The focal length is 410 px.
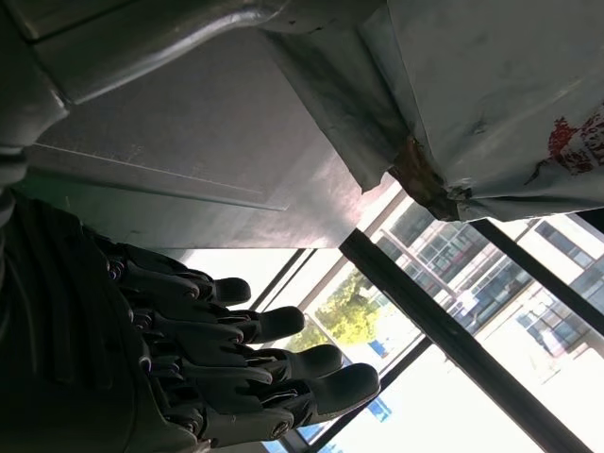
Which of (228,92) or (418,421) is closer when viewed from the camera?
(228,92)

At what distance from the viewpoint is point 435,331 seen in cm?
264.4

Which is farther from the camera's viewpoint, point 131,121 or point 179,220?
point 179,220

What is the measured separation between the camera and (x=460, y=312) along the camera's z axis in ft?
8.766

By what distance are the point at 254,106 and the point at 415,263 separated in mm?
2727

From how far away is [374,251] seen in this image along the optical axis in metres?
2.914

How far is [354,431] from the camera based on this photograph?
9.190ft

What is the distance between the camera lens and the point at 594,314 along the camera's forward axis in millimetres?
2367

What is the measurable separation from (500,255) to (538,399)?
34.47 inches

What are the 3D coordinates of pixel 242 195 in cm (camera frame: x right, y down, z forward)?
(-4.7, -2.4, 31.5)

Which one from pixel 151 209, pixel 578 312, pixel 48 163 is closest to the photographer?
pixel 48 163

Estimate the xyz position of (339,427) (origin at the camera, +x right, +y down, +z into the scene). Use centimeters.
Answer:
(25.8, 140.6, 281.4)

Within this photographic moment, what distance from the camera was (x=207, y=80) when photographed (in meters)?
0.204

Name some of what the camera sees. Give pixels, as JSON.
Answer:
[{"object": "parcel", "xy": [530, 85]}]

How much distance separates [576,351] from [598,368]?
132 millimetres

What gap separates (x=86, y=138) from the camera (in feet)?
0.590

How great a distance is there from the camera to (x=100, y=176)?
8.05 inches

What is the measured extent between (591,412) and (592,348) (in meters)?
0.355
